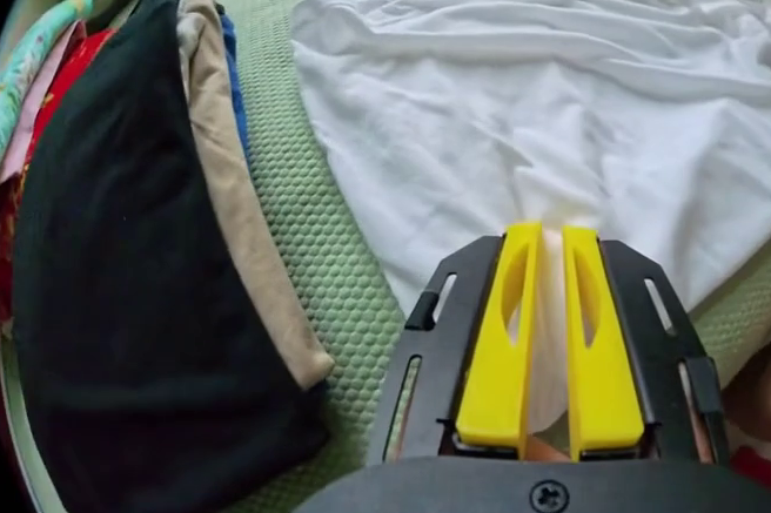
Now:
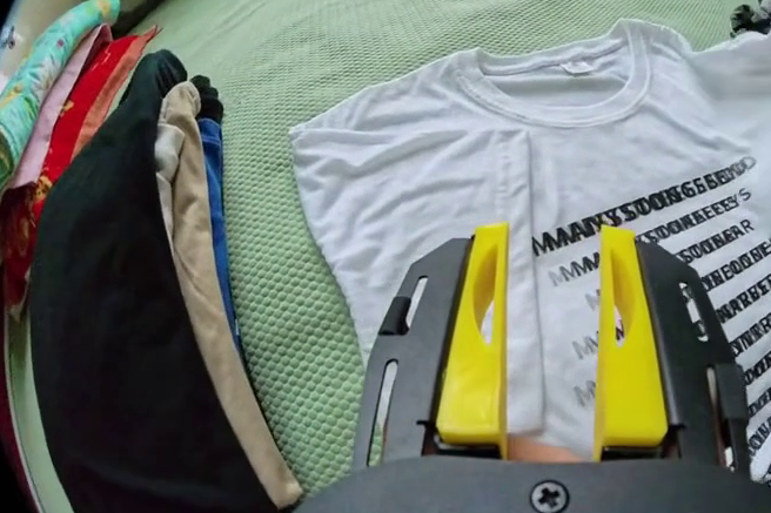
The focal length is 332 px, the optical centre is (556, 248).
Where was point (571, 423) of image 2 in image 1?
[639, 231]
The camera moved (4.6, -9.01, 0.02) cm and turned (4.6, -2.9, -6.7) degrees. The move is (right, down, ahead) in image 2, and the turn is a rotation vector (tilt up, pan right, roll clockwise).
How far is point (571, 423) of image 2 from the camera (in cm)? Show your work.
In image 1: (639, 231)
Lens distortion: too large to triangulate
Depth ≈ 17.6 cm
